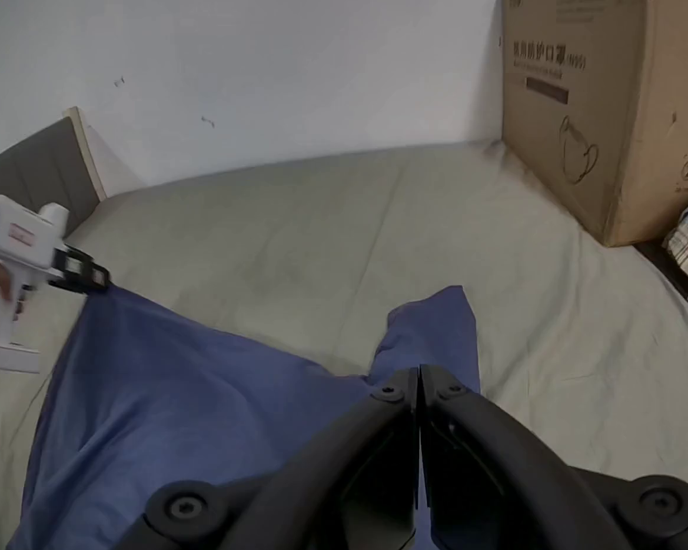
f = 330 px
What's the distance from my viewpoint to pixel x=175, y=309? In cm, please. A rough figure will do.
About 51 cm.

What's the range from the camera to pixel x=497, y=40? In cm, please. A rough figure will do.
Its depth is about 70 cm.

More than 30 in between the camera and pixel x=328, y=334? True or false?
false

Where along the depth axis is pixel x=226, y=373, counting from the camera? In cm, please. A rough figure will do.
38 cm from the camera.

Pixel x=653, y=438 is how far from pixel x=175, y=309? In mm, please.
Best guess: 641 mm.

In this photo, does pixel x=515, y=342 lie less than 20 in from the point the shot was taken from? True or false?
true

